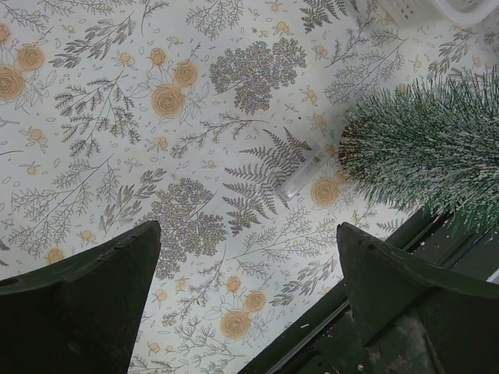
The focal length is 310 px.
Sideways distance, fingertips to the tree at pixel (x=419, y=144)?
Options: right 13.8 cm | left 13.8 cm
right 13.8 cm
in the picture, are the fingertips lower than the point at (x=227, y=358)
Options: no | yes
no
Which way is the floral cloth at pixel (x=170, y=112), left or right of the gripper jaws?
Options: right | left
left
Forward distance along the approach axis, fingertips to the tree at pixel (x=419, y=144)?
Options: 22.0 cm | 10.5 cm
10.5 cm
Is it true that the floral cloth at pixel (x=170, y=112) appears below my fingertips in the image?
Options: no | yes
no
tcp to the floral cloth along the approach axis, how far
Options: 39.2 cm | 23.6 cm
23.6 cm
